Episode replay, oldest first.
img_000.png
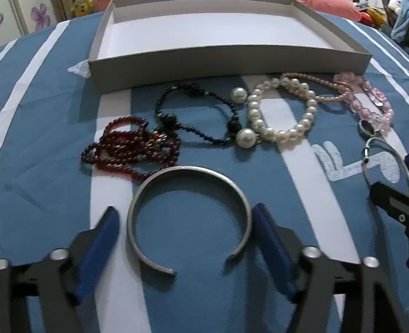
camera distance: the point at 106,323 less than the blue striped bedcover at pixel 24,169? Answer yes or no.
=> yes
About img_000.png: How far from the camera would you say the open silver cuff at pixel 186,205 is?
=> 12.9 cm
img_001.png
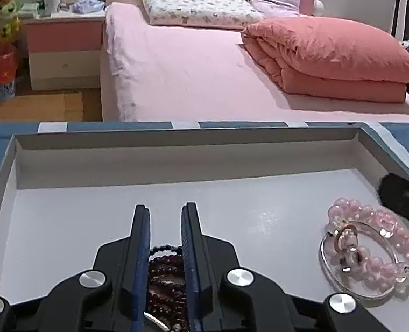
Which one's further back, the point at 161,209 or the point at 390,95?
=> the point at 390,95
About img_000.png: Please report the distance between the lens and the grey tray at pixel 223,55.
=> 17.3 cm
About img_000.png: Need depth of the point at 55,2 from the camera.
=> 126.3 cm
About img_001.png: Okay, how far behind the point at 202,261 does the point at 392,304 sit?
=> 10.7 cm
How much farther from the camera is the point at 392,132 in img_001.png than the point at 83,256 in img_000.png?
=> 33.2 cm
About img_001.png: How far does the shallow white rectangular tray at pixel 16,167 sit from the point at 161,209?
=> 11.5 cm
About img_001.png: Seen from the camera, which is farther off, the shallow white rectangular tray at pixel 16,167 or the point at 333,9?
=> the point at 333,9
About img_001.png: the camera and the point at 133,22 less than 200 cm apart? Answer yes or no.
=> yes
